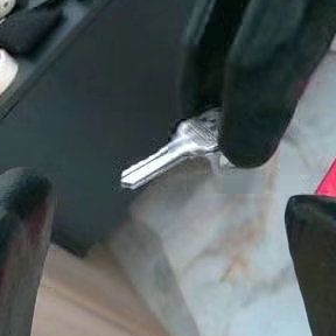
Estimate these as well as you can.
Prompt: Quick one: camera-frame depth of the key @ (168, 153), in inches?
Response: 6.4

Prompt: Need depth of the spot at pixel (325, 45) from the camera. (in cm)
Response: 13.9

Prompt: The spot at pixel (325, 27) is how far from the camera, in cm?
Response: 13.4

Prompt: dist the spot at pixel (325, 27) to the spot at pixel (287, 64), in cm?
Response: 1.4

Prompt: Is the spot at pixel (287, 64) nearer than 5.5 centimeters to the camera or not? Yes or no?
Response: no

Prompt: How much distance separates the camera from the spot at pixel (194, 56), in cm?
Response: 15.3

